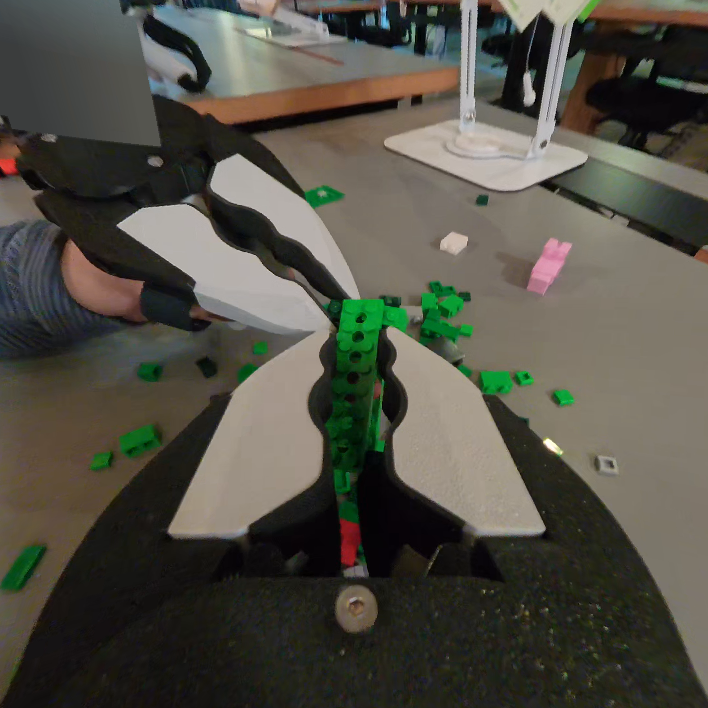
closer to viewer the long green assembly at (358, 375) vs the point at (28, 308):
the long green assembly at (358, 375)
the point at (670, 552) z distance from camera:
14.6 centimeters
the point at (628, 187) depth estimate:
38.4 centimeters
measured depth of the point at (484, 212):
36.1 centimeters
more remote of the point at (380, 134) and the point at (554, 323):
the point at (380, 134)
